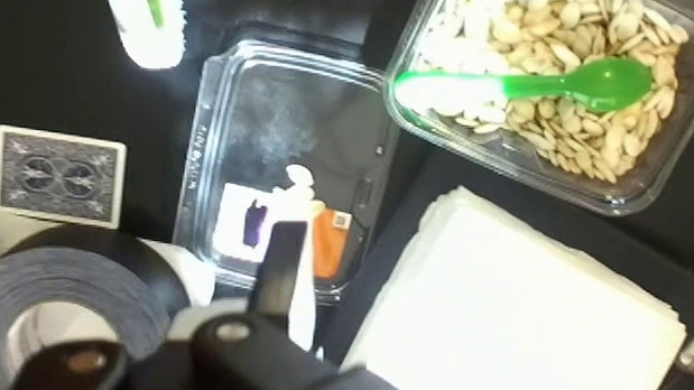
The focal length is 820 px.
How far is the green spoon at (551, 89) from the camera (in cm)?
49.6
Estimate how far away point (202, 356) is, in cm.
11.0
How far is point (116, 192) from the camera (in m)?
0.582
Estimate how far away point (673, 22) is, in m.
0.496
